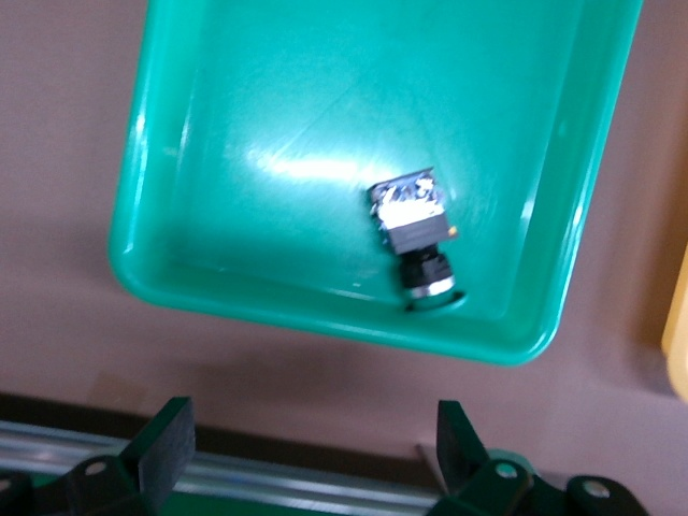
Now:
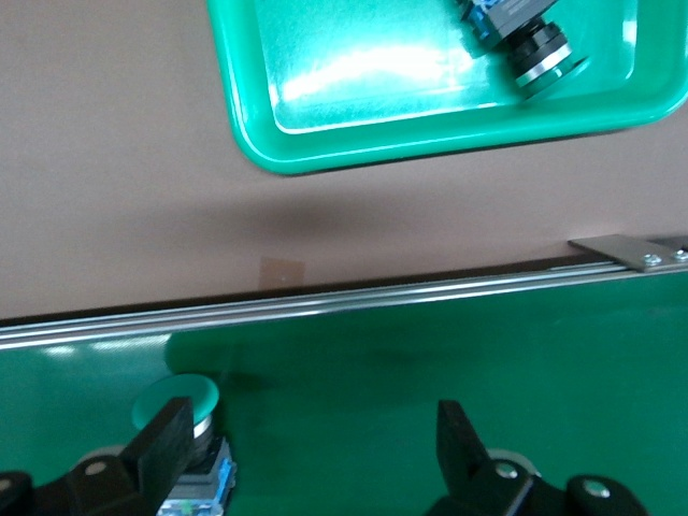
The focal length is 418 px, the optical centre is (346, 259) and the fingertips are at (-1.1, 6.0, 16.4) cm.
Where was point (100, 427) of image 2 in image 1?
out of view
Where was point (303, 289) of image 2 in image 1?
[136, 418]
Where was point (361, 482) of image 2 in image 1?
out of view
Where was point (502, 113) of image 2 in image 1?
[384, 312]
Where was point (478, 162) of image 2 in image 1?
[350, 350]
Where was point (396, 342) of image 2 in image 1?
out of view
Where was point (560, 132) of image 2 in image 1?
[429, 350]
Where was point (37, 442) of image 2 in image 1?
out of view
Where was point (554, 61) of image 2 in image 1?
[436, 290]
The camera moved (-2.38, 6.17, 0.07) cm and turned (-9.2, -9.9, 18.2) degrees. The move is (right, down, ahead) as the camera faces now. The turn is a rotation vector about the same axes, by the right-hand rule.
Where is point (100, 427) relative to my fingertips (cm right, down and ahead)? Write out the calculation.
Same point in image 1: out of view, so can't triangulate
Depth by eye: about 22.1 cm
Right of the camera: about -13.2 cm
Down from the camera: about 9.0 cm
From the fingertips = (right, down, depth) - fingertips = (-13.2, 9.0, 22.1) - (-1.1, 6.0, 16.4) = (-12.1, 3.0, 5.7) cm
Is that point where the fingertips would close? no
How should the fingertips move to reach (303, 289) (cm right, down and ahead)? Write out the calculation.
Same point in image 1: (136, 418)
Lens distortion: small
Corrected for the turn = (136, 418) rotated by (9.2, 9.9, -18.2) degrees = (270, 379)
Parallax in y = 379 - 289 = 90 px
Pixels from centre = 379 - 259 = 120 px
Depth = (focal length * move down - pixels from centre * move ahead) / parallax = (418 * 6.17 - 120 * 0.07) / 90 = (2579.06 - 8.4) / 90 = 2570.66 / 90 = 28.6 cm
Right of the camera = (x - centre x) * depth / focal length = (303 - 346) * 28.6 / 418 = -2.9 cm
Down from the camera = (y - centre y) * depth / focal length = (289 - 259) * 28.6 / 418 = 2.1 cm
From the fingertips = (right, down, depth) - fingertips = (-2.9, 2.1, 28.6) - (-1.1, 6.0, 16.4) = (-1.8, -3.9, 12.2) cm
Is that point where the fingertips would close? no
